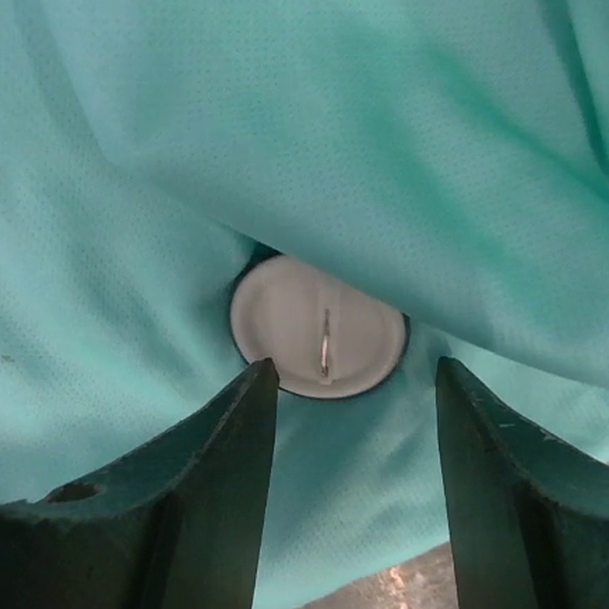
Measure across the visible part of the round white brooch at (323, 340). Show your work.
Real size ≈ 4.2 cm
Opposite edges: (234, 293), (390, 375)
Size in pixels = √((390 − 234)² + (375 − 293)²) = 176 px
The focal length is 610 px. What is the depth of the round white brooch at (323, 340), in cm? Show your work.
Distance = focal length × real size / size in pixels = 610 × 4.2 / 176 = 14.6 cm
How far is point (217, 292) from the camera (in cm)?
14.5
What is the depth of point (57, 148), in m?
0.132
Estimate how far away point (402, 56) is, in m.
0.114
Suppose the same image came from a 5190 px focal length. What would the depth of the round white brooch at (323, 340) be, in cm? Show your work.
Distance = focal length × real size / size in pixels = 5190 × 4.2 / 176 = 123.9 cm
